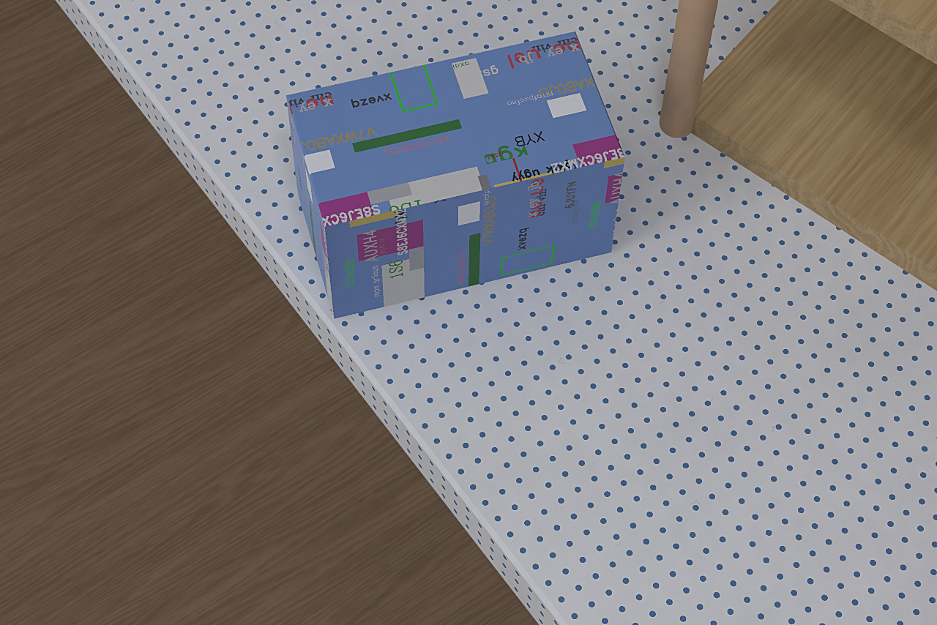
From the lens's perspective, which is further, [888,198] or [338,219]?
[888,198]

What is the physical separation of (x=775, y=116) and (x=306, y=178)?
0.219 m

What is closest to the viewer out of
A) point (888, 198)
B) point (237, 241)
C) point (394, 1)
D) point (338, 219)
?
point (338, 219)

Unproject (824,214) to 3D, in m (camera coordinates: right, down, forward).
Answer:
(0.157, -0.043, 0.849)

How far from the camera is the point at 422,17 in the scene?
0.905m

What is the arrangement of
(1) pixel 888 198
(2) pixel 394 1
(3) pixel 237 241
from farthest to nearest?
(3) pixel 237 241, (2) pixel 394 1, (1) pixel 888 198

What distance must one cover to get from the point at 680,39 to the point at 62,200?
125.0 cm

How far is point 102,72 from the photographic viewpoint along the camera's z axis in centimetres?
204.0

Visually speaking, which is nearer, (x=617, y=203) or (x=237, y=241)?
(x=617, y=203)

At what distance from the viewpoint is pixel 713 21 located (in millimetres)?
806

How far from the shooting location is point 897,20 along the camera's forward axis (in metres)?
0.727

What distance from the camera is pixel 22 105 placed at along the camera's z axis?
6.622 ft

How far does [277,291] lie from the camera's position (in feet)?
6.260

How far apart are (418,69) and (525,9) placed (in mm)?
129

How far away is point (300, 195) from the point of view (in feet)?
2.759

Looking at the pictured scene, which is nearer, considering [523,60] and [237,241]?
[523,60]

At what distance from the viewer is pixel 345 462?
181.5cm

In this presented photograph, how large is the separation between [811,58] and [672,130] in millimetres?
74

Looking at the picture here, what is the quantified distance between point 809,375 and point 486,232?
0.150m

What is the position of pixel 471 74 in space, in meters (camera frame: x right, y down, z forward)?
(0.001, -0.099, 0.796)

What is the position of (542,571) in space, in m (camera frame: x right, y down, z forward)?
(0.030, 0.103, 0.766)

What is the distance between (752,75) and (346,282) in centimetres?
21.6

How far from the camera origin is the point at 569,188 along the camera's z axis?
2.578ft
